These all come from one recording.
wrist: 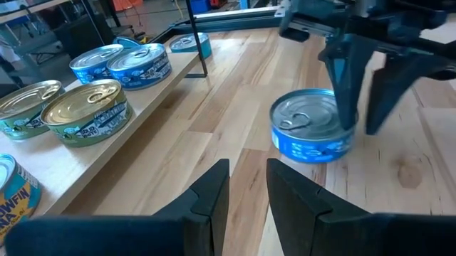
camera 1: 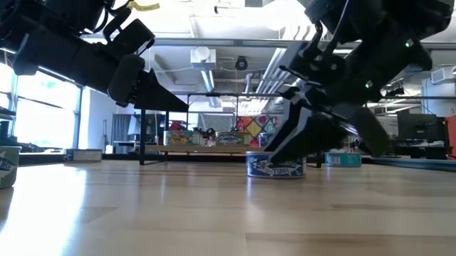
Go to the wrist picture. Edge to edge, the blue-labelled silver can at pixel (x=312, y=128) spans 6 centimetres.
